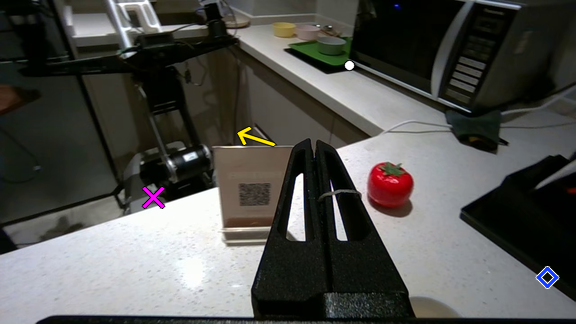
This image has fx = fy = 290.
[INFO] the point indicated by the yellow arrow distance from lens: 171.2 centimeters
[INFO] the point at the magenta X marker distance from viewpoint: 131.3 centimeters
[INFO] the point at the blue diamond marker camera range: 41.3 centimeters
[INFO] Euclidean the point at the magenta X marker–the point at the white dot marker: 100.0 centimeters
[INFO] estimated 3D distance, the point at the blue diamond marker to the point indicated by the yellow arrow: 149.5 centimeters
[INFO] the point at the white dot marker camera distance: 105.7 centimeters
